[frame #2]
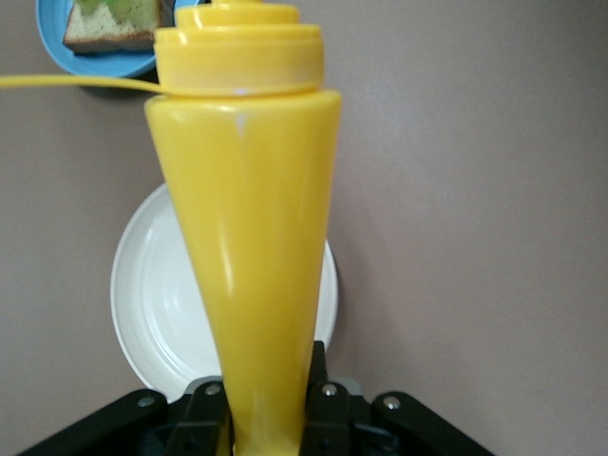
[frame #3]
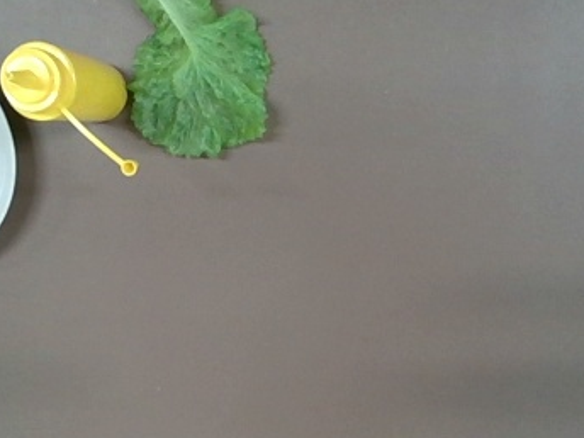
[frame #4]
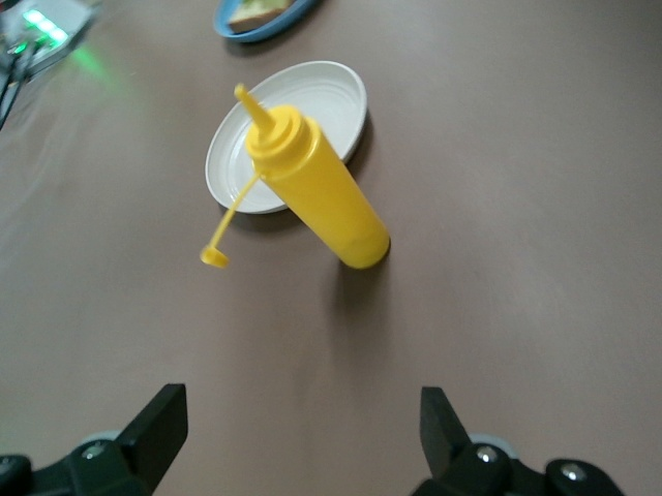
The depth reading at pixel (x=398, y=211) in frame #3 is 562 mm.
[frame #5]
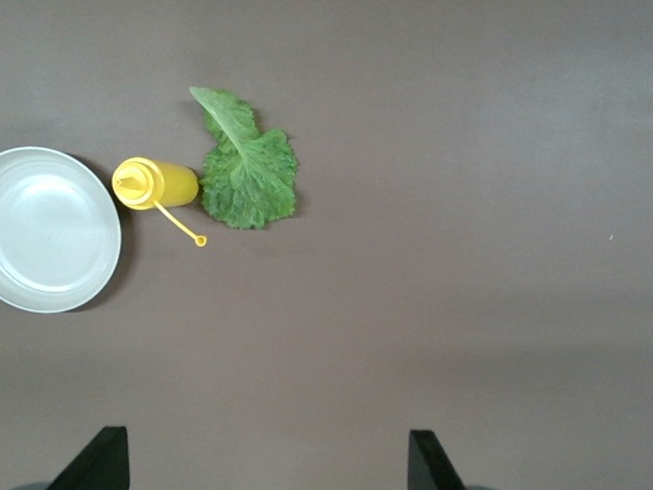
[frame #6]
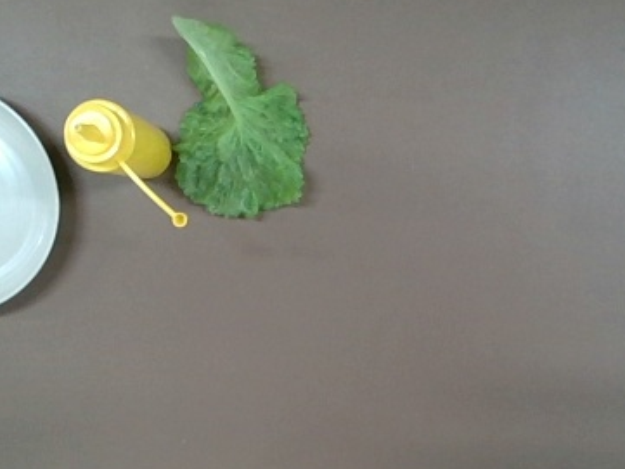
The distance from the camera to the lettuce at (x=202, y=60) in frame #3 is 525 mm.
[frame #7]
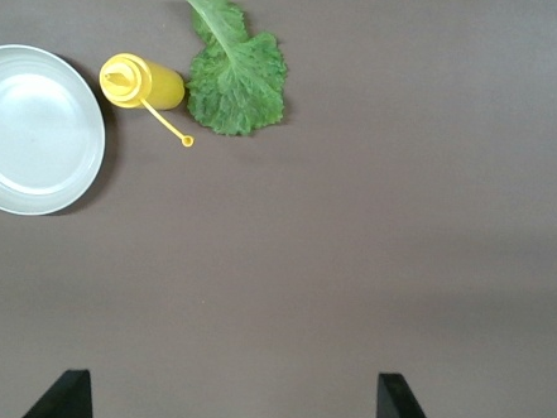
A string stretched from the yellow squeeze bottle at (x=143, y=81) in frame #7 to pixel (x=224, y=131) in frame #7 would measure 153 mm.
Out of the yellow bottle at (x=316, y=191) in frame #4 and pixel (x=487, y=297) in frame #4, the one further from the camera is pixel (x=487, y=297) in frame #4.
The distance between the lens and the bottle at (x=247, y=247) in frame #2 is 75 mm.
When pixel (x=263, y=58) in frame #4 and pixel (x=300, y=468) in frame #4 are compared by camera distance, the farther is pixel (x=263, y=58) in frame #4.
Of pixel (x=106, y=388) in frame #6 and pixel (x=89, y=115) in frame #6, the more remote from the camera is pixel (x=106, y=388) in frame #6.
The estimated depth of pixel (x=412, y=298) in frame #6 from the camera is 607 mm.
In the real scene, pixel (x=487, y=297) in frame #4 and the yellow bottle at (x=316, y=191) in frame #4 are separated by 143 mm, point to point.
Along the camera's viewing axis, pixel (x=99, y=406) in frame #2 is 338 mm out.
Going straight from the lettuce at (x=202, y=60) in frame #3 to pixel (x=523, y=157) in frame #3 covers 271 mm.
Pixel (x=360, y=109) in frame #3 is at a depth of 550 mm.
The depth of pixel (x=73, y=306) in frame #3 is 578 mm.
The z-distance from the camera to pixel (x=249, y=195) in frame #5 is 560 mm.
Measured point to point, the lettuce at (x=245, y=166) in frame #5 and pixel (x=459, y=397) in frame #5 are 390 mm apart.
